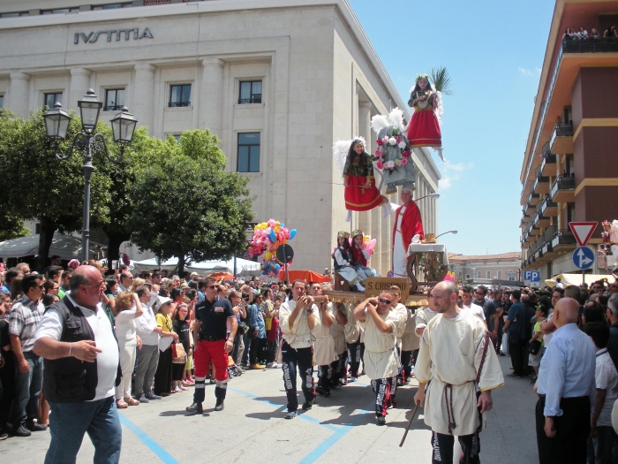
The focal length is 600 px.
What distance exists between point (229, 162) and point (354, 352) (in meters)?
26.5

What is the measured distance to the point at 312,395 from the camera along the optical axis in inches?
373

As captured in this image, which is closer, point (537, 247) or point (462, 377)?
point (462, 377)

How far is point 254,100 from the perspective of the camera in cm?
3781

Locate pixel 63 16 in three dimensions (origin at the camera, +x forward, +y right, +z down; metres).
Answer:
(39.59, -16.29, -14.28)

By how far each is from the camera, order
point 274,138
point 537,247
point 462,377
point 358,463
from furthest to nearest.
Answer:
point 537,247
point 274,138
point 358,463
point 462,377

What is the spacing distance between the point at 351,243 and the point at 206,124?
89.4 ft

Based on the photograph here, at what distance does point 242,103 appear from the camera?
124 feet

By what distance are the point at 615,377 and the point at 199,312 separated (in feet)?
18.9

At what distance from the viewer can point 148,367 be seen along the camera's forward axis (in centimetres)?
1037

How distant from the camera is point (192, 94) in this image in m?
38.3

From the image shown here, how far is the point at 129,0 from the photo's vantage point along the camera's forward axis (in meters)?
43.8

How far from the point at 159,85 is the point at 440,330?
36648 millimetres

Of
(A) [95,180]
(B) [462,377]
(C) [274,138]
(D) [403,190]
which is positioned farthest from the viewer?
(C) [274,138]

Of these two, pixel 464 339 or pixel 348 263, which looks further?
pixel 348 263

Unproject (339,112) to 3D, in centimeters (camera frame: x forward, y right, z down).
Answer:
(3672, 187, -732)

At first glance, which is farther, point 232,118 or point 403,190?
point 232,118

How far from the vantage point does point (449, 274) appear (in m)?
13.4

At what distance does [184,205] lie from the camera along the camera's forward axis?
27.4 meters

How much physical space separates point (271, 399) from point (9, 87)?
37.9 m

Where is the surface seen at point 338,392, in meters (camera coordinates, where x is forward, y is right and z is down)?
(11.06, 0.55, 2.98)

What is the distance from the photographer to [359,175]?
40.1ft

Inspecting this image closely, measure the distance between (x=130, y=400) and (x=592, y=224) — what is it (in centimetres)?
935
